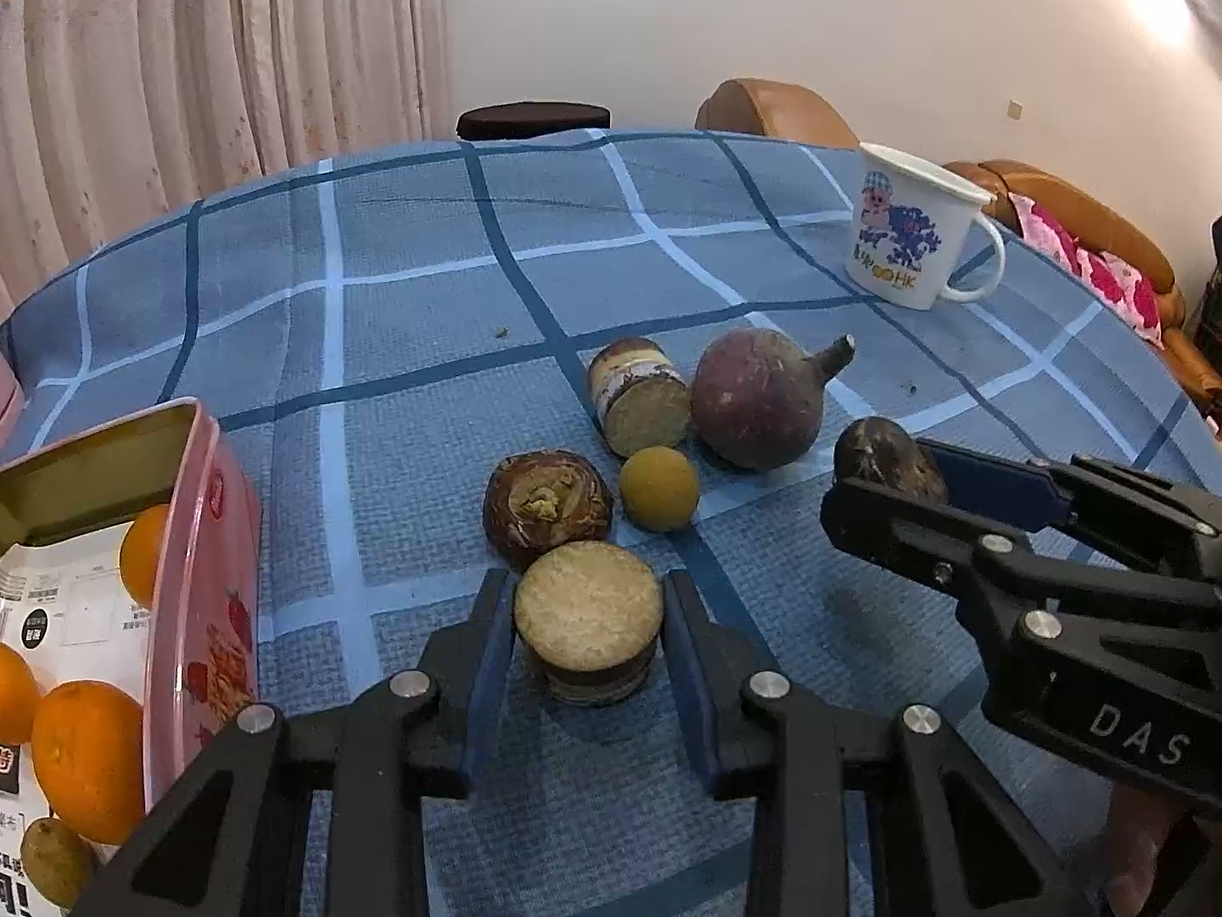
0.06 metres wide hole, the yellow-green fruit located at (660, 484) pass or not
yes
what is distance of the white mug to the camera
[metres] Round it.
0.25
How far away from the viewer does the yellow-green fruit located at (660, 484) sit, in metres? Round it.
0.16
